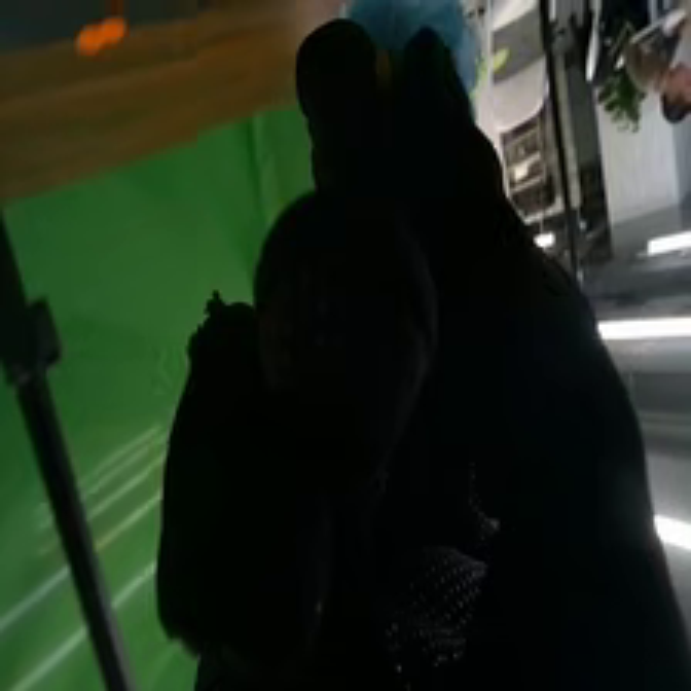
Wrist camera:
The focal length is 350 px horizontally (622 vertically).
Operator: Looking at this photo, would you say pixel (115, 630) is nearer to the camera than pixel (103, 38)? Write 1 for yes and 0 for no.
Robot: 0
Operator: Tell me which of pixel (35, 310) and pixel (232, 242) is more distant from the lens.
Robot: pixel (232, 242)
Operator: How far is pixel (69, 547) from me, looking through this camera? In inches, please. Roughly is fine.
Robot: roughly 11 in
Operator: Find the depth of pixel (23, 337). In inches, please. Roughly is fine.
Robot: roughly 11 in
